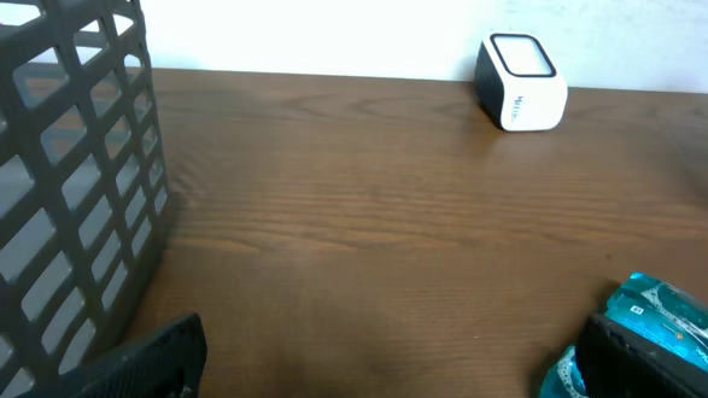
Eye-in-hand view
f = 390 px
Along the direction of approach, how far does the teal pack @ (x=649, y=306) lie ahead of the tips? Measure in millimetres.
94 mm

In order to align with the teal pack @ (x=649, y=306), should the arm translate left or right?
Right

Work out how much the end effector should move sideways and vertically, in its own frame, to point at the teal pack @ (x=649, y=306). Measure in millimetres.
Right 144 mm, down 75 mm

